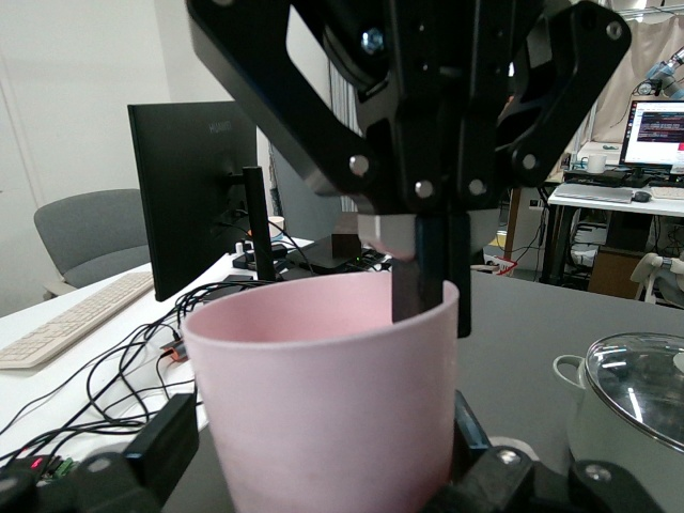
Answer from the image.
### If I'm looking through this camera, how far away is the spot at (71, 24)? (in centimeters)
194.0

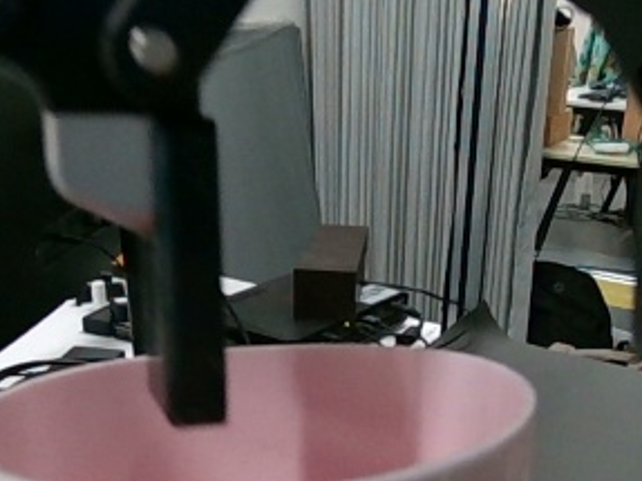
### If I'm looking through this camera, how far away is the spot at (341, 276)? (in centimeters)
111.8

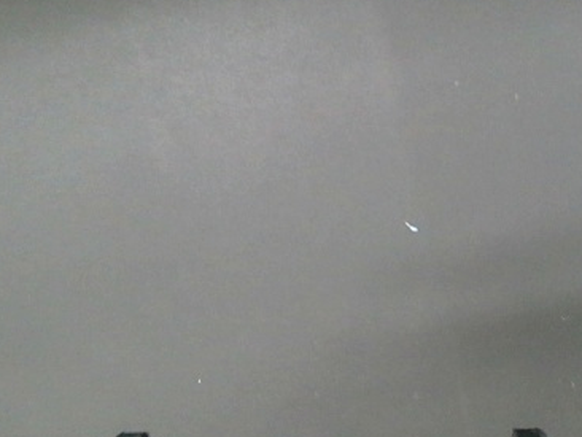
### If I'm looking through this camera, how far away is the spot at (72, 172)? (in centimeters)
57.8

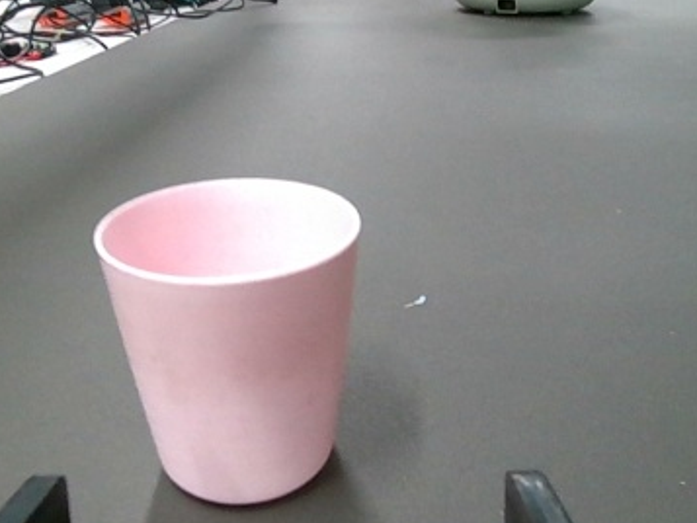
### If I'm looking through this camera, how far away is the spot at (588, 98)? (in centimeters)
69.4

